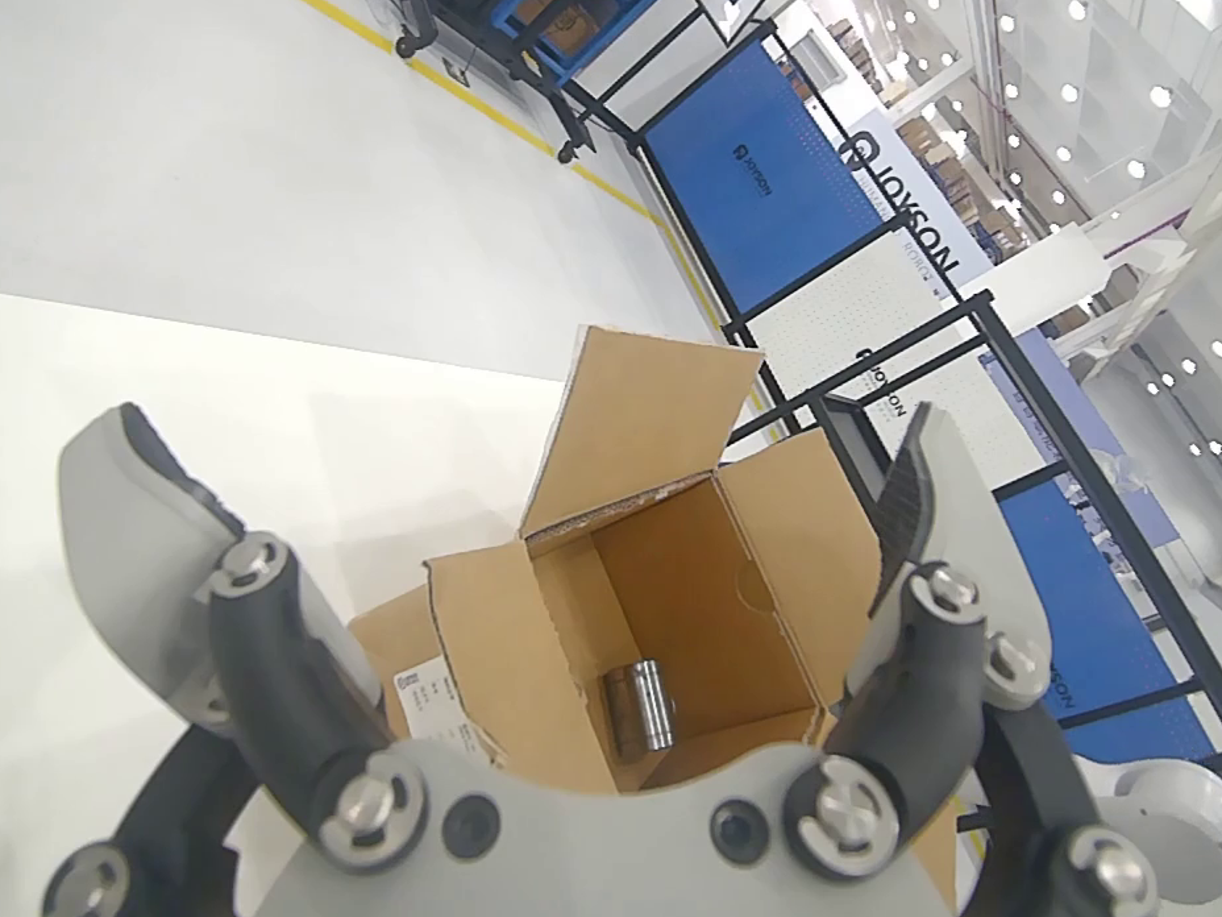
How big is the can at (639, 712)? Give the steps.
True size ≈ 8.7 cm
Edge pixels: (629, 664), (650, 763)
Size in pixels = sqrt((650 - 629)^2 + (763 - 664)^2) = 101 px
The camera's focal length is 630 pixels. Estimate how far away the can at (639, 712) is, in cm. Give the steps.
Depth = focal length * true size / size in pixels = 630 * 8.7 / 101 = 54.3 cm
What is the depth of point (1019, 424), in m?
2.81
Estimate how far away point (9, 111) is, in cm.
109.5
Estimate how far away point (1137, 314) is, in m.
5.44
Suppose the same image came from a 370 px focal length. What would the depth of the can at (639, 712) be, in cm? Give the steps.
Depth = focal length * true size / size in pixels = 370 * 8.7 / 101 = 31.9 cm
